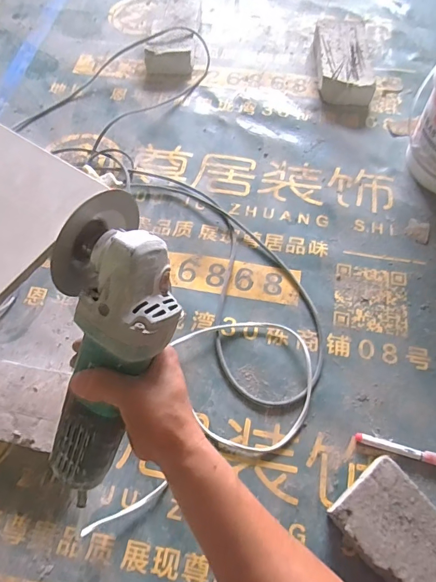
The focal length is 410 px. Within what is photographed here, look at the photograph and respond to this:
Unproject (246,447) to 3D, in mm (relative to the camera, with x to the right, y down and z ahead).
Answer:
(40, 217, 565)

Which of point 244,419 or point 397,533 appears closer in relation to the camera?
point 397,533

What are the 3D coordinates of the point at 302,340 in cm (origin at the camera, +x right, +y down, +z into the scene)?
(12.9, 7.5, 61.9)

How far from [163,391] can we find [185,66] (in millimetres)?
796

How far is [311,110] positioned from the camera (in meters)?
0.84

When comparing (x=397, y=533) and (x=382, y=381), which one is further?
(x=382, y=381)

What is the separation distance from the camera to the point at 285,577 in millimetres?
308

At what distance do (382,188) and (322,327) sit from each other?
304 mm

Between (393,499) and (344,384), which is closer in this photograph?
(393,499)

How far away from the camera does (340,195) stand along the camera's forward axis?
0.75 metres

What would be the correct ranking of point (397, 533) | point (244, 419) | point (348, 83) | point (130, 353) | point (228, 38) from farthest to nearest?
point (228, 38), point (348, 83), point (244, 419), point (397, 533), point (130, 353)

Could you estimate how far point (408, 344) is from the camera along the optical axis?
62.4 centimetres

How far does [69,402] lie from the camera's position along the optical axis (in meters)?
0.37

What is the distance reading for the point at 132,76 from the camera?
91.1 centimetres

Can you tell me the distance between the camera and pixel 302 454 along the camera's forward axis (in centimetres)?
56.0

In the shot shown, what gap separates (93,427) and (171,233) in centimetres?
42.8

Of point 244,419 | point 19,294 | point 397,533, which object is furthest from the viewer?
point 19,294

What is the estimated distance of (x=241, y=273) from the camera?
682 mm

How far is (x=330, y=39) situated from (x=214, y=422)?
2.660ft

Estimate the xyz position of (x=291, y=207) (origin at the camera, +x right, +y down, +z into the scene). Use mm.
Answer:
(133, -151, 737)

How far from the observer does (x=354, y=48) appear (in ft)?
2.80

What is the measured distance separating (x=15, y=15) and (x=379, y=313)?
3.627ft

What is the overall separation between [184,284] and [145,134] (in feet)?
1.16
